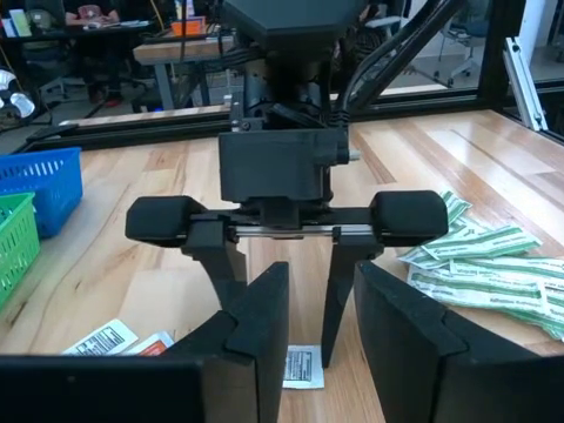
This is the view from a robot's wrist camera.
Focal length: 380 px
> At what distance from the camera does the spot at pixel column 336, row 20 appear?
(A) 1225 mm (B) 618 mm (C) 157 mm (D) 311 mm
C
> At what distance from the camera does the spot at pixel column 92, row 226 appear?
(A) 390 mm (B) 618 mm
A
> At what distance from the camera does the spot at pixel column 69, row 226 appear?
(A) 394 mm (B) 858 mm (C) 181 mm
A
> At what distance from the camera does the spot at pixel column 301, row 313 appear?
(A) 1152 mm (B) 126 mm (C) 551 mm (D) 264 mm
D
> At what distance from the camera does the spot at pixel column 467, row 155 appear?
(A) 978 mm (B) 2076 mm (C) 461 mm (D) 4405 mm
C
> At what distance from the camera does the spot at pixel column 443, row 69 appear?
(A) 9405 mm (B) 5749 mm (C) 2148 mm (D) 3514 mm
D
